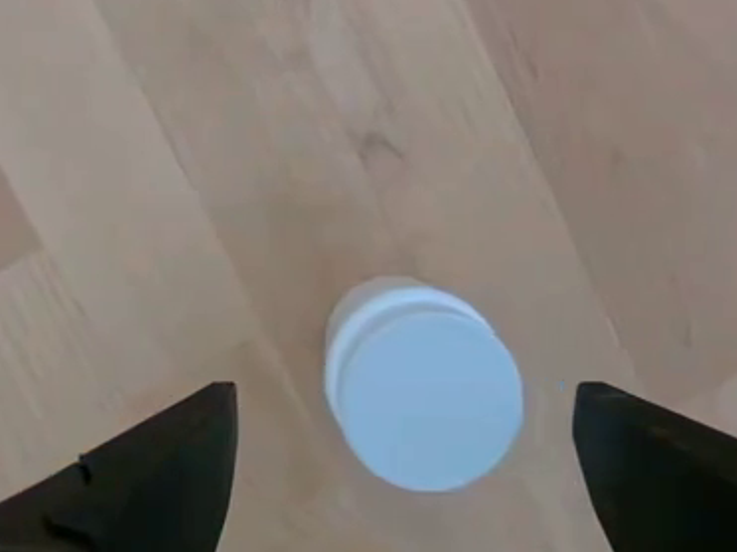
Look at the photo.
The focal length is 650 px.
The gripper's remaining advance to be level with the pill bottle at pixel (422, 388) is 0.9 centimetres.
